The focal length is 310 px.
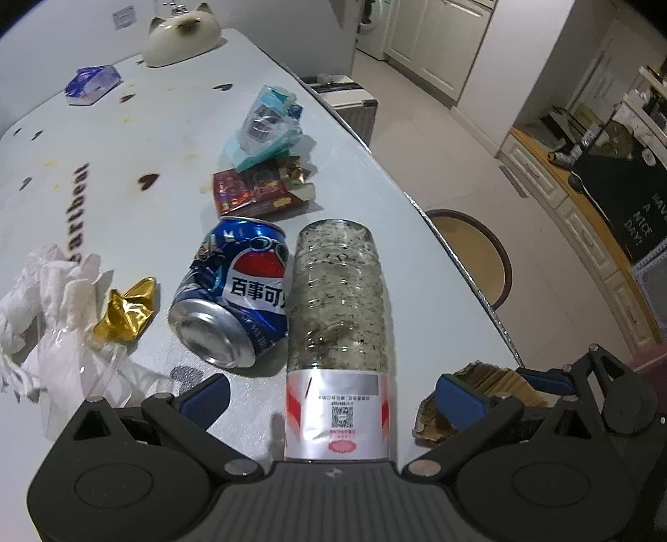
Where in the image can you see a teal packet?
(265, 124)

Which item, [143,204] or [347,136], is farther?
[347,136]

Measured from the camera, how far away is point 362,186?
0.998 ft

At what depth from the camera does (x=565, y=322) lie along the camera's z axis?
1.163 meters

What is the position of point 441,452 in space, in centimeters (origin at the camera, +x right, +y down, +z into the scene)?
(2.6, 3.5, 6.5)

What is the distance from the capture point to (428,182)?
1.392 metres

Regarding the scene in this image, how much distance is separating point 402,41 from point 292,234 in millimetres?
2493

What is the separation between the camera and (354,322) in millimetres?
179

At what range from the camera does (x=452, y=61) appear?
1455 millimetres

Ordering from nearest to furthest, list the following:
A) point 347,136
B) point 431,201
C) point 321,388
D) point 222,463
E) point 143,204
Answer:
point 222,463 < point 321,388 < point 143,204 < point 347,136 < point 431,201

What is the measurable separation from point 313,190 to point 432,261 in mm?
127

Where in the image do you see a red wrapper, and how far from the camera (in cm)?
(254, 191), 26.0 cm

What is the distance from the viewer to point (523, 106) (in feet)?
3.988

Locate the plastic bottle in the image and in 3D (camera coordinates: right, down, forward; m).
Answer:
(338, 317), at (0.003, 0.007, 0.180)

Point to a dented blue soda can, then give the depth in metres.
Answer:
[234,295], 0.212 metres

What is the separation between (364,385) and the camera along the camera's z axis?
164mm

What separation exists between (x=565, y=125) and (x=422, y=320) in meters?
1.929

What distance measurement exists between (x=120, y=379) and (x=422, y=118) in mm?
2056

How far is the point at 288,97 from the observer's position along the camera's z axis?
262 millimetres

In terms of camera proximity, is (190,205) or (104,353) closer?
(104,353)

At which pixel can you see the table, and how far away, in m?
(125, 166), 0.297 m

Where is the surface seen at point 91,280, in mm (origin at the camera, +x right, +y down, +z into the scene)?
(-213, -21, 214)
